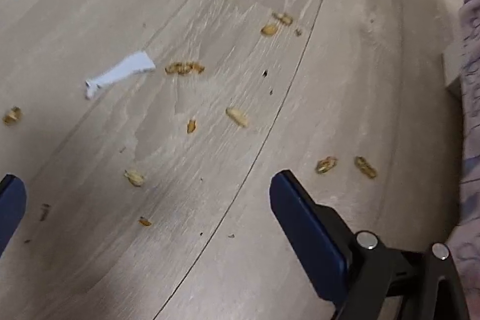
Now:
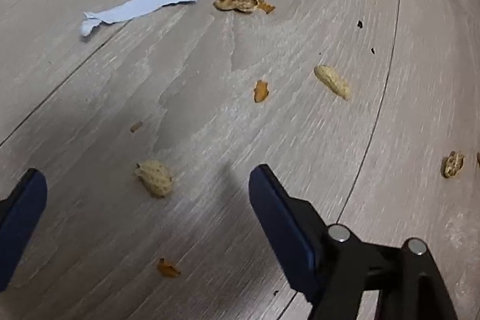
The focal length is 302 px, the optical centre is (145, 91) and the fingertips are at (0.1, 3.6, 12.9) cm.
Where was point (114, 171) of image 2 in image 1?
[113, 175]
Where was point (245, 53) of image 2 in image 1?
[183, 102]
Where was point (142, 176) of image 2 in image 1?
[128, 176]
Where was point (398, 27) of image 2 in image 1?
[298, 69]
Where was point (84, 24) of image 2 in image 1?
[87, 89]
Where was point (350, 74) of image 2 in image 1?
[251, 111]
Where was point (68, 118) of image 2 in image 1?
[85, 146]
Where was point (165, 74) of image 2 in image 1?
[137, 118]
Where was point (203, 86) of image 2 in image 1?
[158, 124]
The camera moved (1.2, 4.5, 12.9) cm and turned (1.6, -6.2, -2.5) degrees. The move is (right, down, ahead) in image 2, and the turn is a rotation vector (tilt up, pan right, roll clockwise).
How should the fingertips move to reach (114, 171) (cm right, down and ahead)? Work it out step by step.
In image 1: (113, 175)
Lens distortion: small
Without the rotation = (113, 175) rotated by (-1.6, 6.2, 2.5) degrees = (142, 183)
Parallax in x = 142 - 114 = 28 px
Pixels from centre = 142 - 145 = -3 px
Depth = (focal length · move right - pixels from centre · move ahead) / parallax = (302 · 1.2 - (-3) · 12.9) / 28 = (362.4 - (-38.7)) / 28 = 401.1 / 28 = 14.3 cm
Right of the camera = (x - centre x) · depth / focal length = (114 - 145) · 14.3 / 302 = -1.5 cm
Down from the camera = (y - centre y) · depth / focal length = (171 - 91) · 14.3 / 302 = 3.8 cm
From the fingertips = (right, down, depth) - fingertips = (-1.5, 3.8, 14.3) - (0.1, 3.6, 12.9) = (-1.6, 0.2, 1.4) cm
Between the fingers? maybe
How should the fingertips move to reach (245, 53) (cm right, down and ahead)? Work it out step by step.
In image 1: (183, 102)
Lens distortion: small
Without the rotation = (183, 102) rotated by (-1.6, 6.2, 2.5) degrees = (216, 113)
Parallax in y = 113 - 53 = 60 px
Pixels from centre = 113 - 91 = 22 px
Depth = (focal length · move down - pixels from centre · move ahead) / parallax = (302 · 4.5 - 22 · 12.9) / 60 = (1359 - 283.8) / 60 = 1075.2 / 60 = 17.9 cm
Right of the camera ≈ 6.3 cm
Down from the camera ≈ -2.3 cm
From the fingertips = (right, down, depth) - fingertips = (6.3, -2.3, 17.9) - (0.1, 3.6, 12.9) = (6.2, -5.9, 5.0) cm
Between the fingers? no
